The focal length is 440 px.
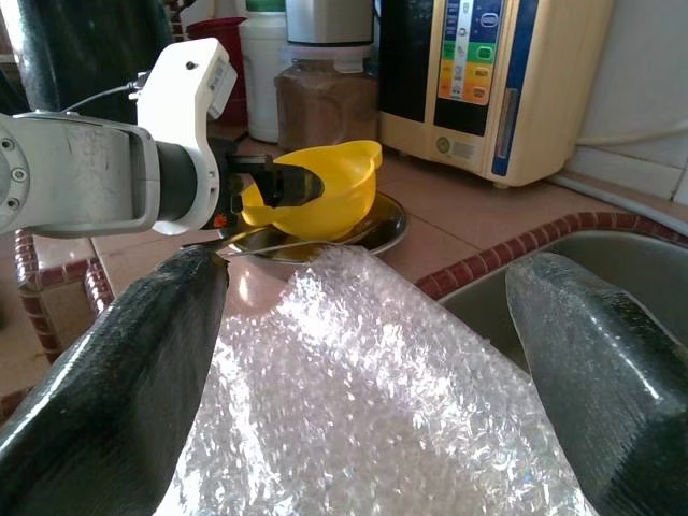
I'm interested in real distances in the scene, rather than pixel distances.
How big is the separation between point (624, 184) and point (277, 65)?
0.484 meters

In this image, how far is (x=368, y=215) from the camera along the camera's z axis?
0.399m

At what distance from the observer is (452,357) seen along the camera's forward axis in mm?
212

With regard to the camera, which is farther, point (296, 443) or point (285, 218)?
point (285, 218)

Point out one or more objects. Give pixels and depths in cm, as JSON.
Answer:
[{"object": "bowl", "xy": [346, 194], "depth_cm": 35.3}]

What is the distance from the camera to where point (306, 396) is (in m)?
0.213

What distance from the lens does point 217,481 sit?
0.600ft

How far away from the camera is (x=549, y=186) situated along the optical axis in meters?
0.528

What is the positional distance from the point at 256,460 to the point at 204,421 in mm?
37

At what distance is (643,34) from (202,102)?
19.14 inches

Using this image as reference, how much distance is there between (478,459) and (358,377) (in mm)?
68

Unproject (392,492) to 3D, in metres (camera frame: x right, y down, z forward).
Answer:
(0.019, 0.093, 0.167)

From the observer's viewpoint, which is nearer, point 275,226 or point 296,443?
point 296,443

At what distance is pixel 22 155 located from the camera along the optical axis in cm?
18.1

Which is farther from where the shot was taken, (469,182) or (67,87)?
(469,182)

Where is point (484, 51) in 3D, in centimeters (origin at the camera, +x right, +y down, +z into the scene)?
(14.7, -20.8, 44.7)

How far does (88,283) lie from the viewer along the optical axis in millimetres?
365

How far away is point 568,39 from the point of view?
0.421 metres
